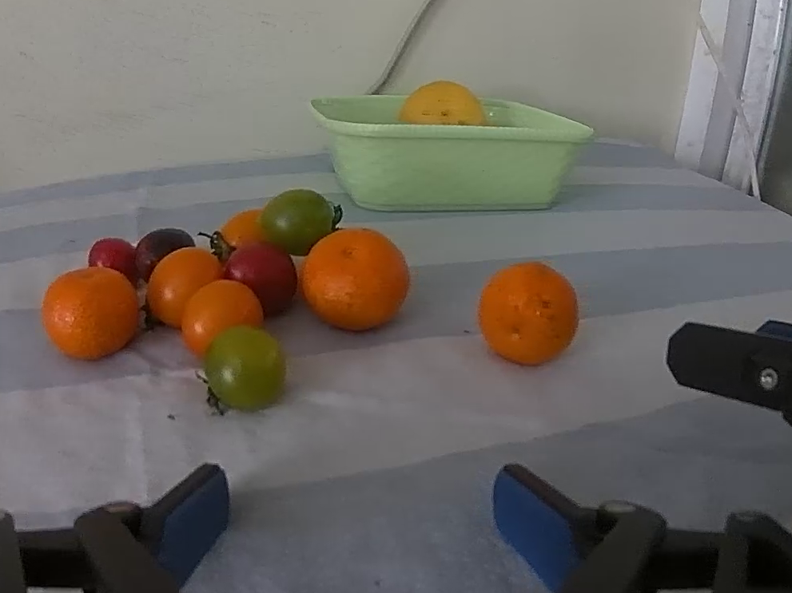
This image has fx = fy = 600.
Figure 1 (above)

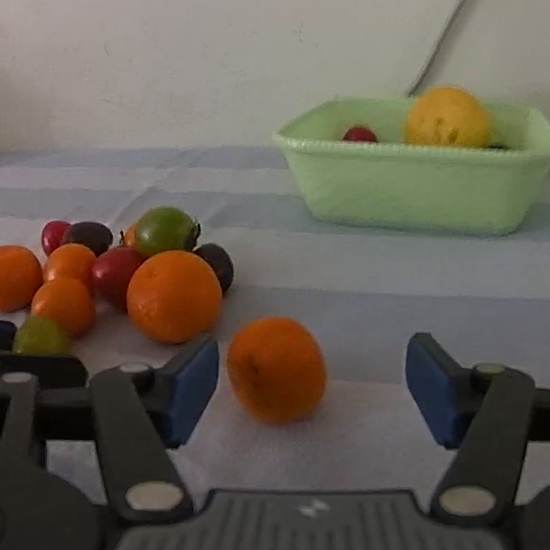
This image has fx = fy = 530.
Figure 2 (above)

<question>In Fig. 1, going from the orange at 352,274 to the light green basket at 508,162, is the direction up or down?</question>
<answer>Up</answer>
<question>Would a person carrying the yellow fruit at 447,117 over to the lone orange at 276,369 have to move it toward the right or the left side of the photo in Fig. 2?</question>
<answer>Left</answer>
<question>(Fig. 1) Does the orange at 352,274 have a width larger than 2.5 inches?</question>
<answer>No</answer>
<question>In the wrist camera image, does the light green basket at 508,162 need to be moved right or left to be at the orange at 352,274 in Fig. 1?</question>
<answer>Left</answer>
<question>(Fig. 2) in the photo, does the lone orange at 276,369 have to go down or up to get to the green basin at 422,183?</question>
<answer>Up</answer>
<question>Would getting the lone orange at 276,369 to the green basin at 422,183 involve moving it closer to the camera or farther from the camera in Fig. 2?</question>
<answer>Farther</answer>
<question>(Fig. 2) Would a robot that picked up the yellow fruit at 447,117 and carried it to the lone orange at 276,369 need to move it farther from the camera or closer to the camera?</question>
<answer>Closer</answer>
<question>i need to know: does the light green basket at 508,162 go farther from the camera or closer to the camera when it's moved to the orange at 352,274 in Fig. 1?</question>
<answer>Closer</answer>
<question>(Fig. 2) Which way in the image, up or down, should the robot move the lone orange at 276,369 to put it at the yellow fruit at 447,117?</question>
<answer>Up</answer>
